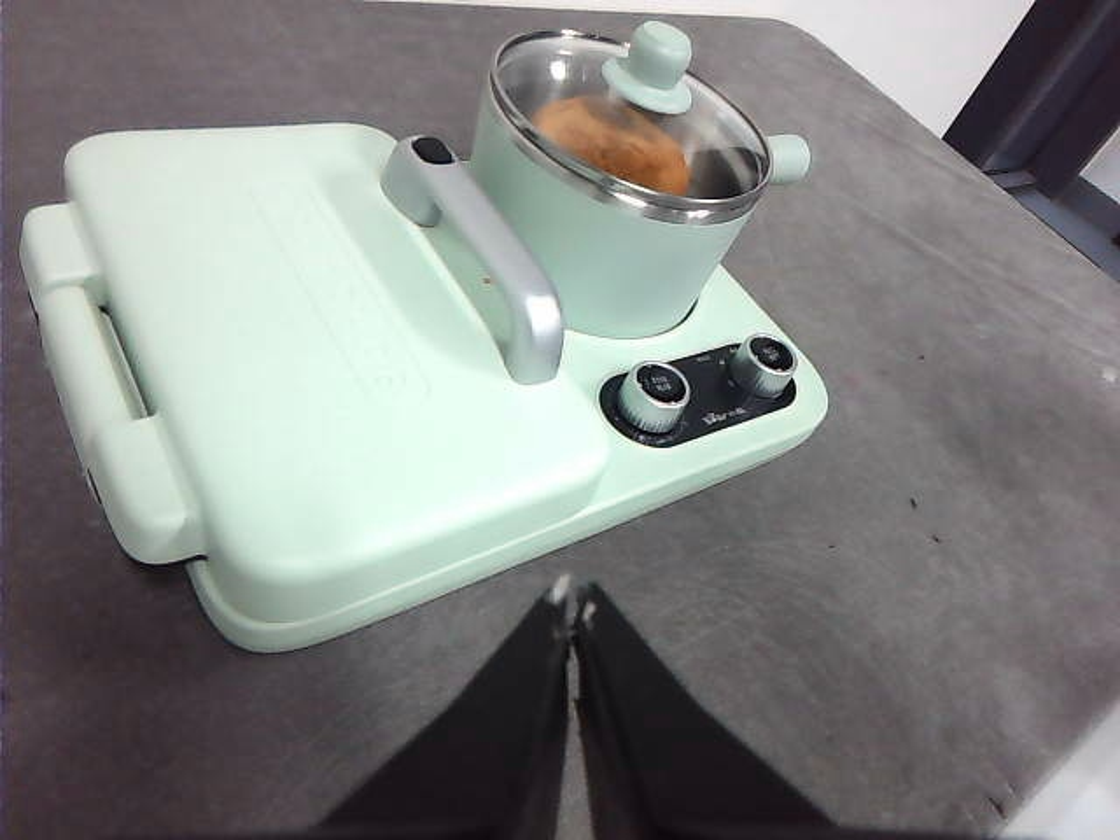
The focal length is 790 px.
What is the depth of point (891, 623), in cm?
44.2
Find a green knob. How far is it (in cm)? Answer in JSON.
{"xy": [648, 77], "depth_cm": 40.1}
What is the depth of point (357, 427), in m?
0.306
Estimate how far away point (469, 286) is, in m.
0.368
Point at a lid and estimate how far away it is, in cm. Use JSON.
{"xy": [616, 114], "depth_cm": 41.9}
